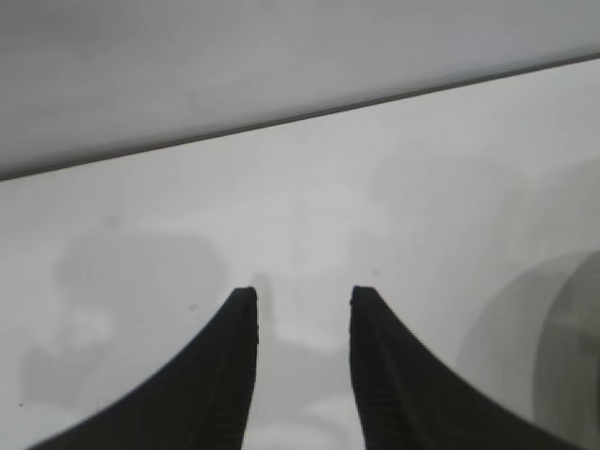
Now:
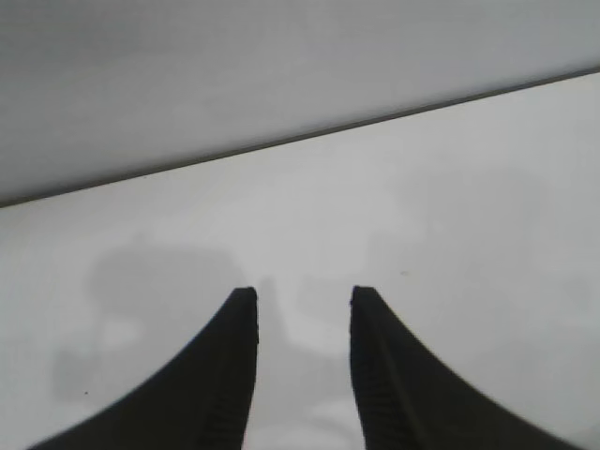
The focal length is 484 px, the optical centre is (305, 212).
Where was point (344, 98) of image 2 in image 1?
[327, 82]
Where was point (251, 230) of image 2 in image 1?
[231, 215]
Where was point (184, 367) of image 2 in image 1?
on the gripper
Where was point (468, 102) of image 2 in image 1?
[450, 89]
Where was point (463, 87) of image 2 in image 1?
[446, 74]
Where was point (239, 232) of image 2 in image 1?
[219, 217]
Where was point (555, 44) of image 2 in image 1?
[537, 33]
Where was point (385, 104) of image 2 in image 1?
[368, 89]
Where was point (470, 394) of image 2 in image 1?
on the gripper
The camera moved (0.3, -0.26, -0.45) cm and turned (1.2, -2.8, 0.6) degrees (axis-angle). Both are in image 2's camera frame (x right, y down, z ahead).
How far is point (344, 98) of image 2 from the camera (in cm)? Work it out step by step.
Same point in image 1: (327, 82)
Lens distortion: small
Without the rotation = (327, 82) rotated by (-1.2, 2.8, -0.6) degrees = (349, 92)
Shift in y = 92 - 98 = -6 px, too small to triangulate
Depth ≈ 31.4 cm
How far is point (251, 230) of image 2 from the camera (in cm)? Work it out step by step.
Same point in image 1: (231, 215)
Lens distortion: small
Without the rotation = (231, 215) rotated by (-1.2, 2.8, -0.6) degrees = (255, 226)
Shift in x = 255 - 251 = 4 px, too small to triangulate
Depth ≈ 29.6 cm
